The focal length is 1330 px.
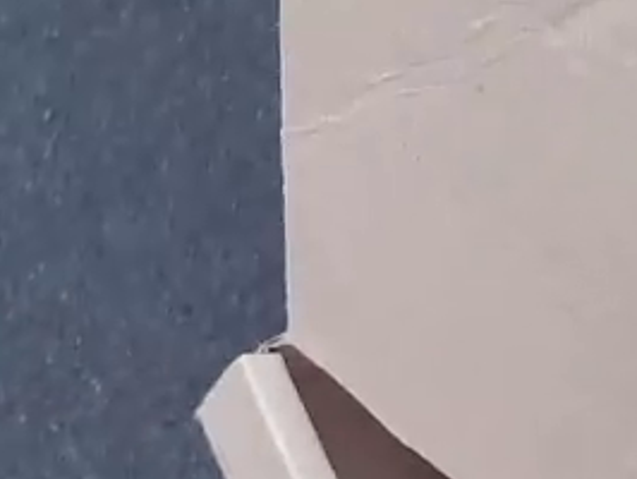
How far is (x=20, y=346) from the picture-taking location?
0.896ft

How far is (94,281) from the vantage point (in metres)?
0.279

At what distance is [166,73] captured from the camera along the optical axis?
29.4 cm

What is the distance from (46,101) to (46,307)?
46 mm

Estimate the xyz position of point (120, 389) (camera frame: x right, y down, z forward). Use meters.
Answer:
(-0.042, 0.031, 0.275)

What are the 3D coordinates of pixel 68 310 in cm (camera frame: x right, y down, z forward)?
(-5.3, 1.5, 27.7)

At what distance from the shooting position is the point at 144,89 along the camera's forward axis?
292 millimetres

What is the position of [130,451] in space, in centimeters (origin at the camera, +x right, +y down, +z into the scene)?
(-4.0, 4.4, 27.2)

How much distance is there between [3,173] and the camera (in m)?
0.281

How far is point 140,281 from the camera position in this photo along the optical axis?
281 mm

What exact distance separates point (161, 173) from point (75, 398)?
53 mm

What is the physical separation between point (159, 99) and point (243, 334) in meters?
0.056

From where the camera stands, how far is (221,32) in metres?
0.298

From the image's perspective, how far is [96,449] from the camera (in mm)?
271

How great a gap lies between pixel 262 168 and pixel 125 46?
0.042 metres

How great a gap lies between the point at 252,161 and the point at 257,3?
3.8cm

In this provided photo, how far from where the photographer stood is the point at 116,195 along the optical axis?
285mm

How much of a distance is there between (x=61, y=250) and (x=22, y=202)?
14 millimetres
